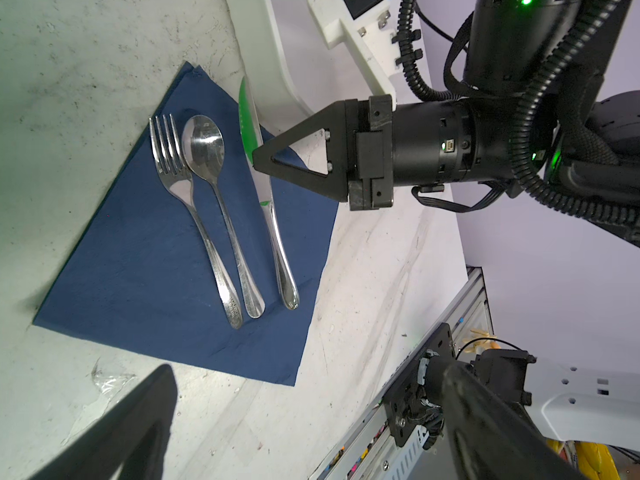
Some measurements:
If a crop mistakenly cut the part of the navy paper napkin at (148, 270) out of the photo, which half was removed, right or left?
left
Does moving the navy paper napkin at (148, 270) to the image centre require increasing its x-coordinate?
yes
